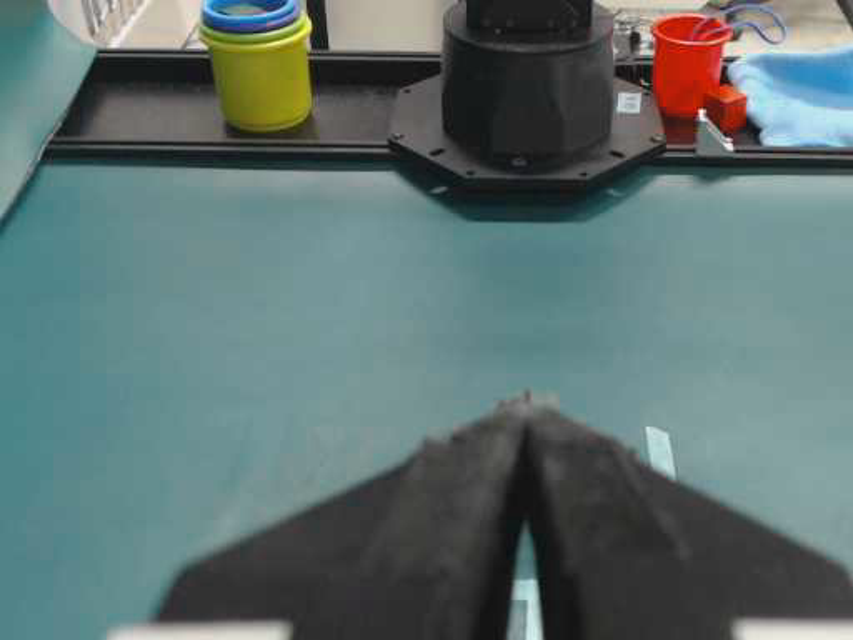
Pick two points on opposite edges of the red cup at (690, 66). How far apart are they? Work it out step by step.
Real size ≈ 5.3 cm
Edge pixels: (653, 66), (720, 66)
Apparent size = 720 - 653 = 67 px
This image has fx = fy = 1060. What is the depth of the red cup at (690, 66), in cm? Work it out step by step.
Depth = focal length · real size / apparent size = 1060 · 5.3 / 67 = 83.9 cm
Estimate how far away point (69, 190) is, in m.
0.810
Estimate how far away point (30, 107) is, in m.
0.814
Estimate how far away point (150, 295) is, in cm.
67.7
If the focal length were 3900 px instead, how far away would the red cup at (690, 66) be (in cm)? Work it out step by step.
Depth = focal length · real size / apparent size = 3900 · 5.3 / 67 = 308.5 cm
